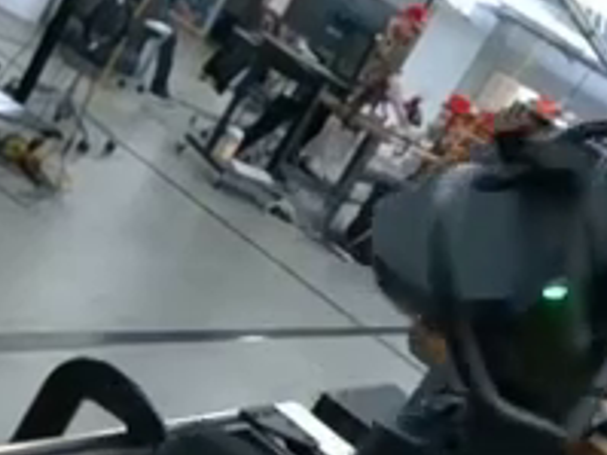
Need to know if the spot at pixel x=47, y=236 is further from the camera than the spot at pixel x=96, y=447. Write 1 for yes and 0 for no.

1

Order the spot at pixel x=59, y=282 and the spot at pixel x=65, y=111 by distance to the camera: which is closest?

the spot at pixel x=59, y=282

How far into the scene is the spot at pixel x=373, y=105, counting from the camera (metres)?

5.55 meters

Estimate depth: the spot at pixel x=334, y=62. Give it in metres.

5.58 meters

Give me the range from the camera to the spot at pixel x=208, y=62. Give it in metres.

5.67 meters

